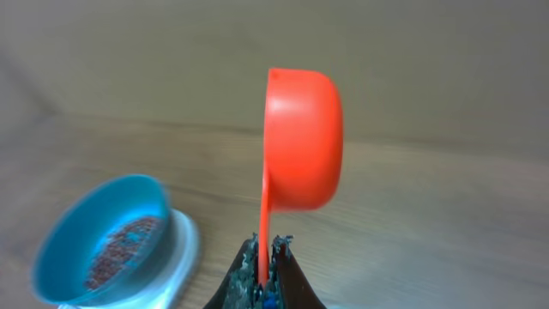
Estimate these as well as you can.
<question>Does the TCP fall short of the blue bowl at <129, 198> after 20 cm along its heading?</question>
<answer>Yes.</answer>
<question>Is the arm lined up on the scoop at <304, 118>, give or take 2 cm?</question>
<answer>No.</answer>
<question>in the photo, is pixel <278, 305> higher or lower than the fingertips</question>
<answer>Pixel <278, 305> is lower in the photo.</answer>
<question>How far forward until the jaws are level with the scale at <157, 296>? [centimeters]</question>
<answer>Roughly 16.4 cm ahead of the tips.</answer>
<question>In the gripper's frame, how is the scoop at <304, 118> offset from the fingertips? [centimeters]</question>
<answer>The fingertips will meet the scoop at <304, 118> after a gripper-frame move of 1.1 cm right, 4.1 cm up and 2.3 cm forward.</answer>
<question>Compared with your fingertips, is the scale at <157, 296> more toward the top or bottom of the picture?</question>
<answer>The scale at <157, 296> is closer to the bottom edge than the fingertips.</answer>
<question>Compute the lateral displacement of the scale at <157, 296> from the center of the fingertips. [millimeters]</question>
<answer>Roughly 143 mm left for the scale at <157, 296>.</answer>
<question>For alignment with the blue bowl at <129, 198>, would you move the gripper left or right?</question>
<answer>Looks like left.</answer>
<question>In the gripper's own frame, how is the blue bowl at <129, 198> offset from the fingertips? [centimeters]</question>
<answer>The gripper should go 21.1 cm left, 15.7 cm down and 26.8 cm forward.</answer>
